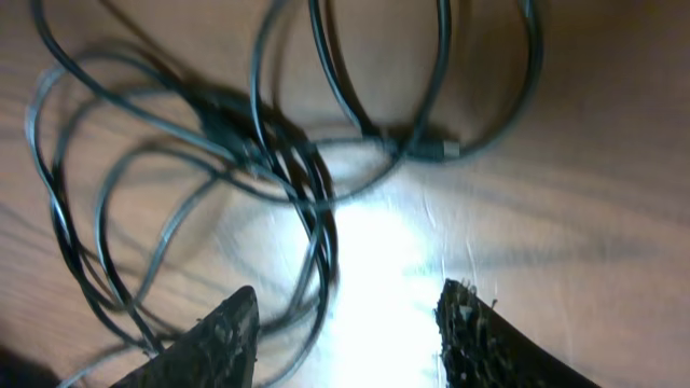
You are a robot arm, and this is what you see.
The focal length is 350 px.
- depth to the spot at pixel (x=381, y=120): 15.7 cm.
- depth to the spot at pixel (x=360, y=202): 17.0 cm.
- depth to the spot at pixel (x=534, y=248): 15.4 cm.
